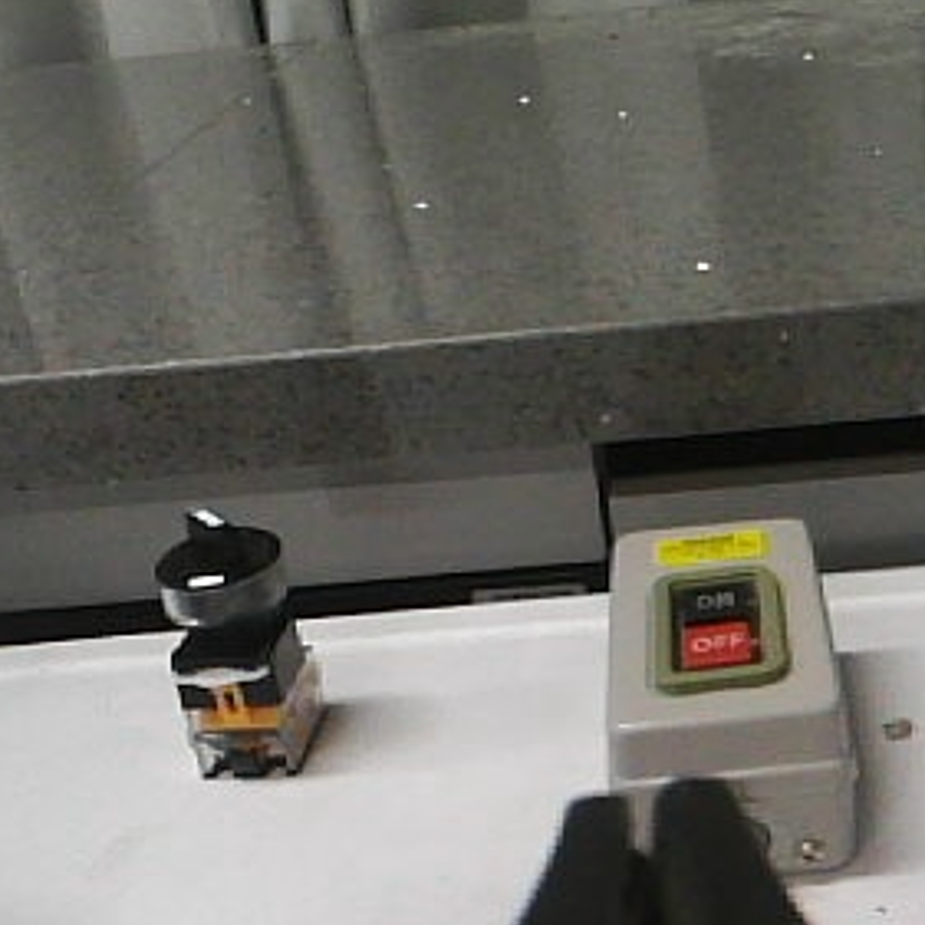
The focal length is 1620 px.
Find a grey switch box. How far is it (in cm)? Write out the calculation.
Position in the image: (722, 653)
Endpoints: (606, 706), (842, 692)
Size in pixels = √((842 − 606)² + (706 − 692)²) = 236 px
Physical size ≈ 5.7 cm
Distance = focal length × physical size / size in pixels = 1620 × 5.7 / 236 = 39.1 cm
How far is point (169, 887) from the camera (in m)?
0.424
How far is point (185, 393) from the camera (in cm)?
50.7
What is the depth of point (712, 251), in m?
0.557
